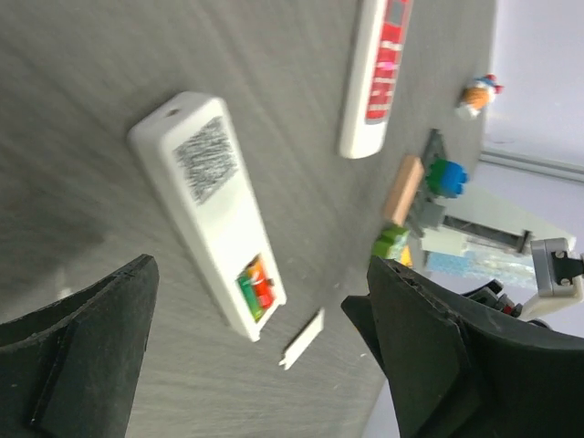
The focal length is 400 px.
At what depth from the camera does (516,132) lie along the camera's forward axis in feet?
2.868

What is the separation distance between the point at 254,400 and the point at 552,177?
0.897 m

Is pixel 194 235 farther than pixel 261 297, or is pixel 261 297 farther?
pixel 261 297

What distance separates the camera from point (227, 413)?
0.921 feet

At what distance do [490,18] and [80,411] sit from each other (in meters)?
0.714

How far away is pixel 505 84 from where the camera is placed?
772 millimetres

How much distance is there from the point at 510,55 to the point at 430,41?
412 millimetres

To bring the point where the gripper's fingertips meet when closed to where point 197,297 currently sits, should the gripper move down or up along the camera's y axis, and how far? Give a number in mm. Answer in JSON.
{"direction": "down", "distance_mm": 24}

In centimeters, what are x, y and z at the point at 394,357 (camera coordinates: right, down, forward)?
(3.2, 4.3, 12.4)

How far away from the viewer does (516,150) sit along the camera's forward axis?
0.927m

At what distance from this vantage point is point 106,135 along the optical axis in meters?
0.139

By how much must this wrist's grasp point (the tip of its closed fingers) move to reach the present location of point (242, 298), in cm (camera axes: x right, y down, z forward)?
(-1.8, 2.4, 6.2)

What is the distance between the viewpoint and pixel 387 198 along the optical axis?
17.26 inches

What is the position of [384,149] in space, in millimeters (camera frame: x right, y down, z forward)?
(89, -67, 384)

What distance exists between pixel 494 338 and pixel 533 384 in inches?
0.53

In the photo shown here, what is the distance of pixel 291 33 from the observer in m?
0.212

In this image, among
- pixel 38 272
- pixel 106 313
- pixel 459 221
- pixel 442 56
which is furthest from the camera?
pixel 459 221

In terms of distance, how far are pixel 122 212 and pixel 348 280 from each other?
0.294 metres

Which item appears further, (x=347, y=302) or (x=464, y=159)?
(x=464, y=159)

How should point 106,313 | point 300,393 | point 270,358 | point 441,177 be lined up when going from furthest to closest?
1. point 441,177
2. point 300,393
3. point 270,358
4. point 106,313

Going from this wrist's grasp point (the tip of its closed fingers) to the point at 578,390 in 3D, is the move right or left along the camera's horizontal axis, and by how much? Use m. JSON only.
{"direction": "right", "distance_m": 0.048}

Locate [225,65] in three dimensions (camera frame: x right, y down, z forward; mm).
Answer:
(-30, -70, 178)

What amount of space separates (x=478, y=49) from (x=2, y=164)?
65.1cm

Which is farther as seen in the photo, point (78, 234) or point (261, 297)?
point (261, 297)

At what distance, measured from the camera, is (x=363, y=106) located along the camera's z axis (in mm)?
279

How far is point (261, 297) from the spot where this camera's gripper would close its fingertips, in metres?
0.086

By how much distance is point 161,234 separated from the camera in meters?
0.176
